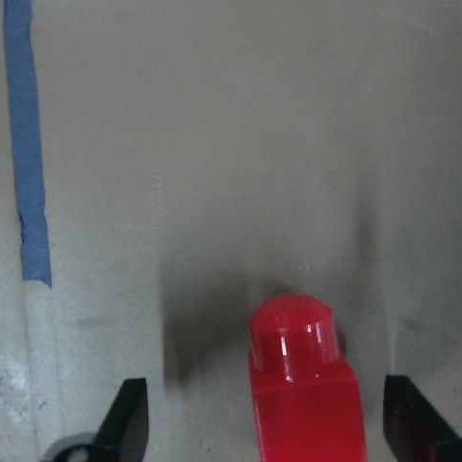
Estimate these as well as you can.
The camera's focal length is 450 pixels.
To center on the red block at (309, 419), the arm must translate right.
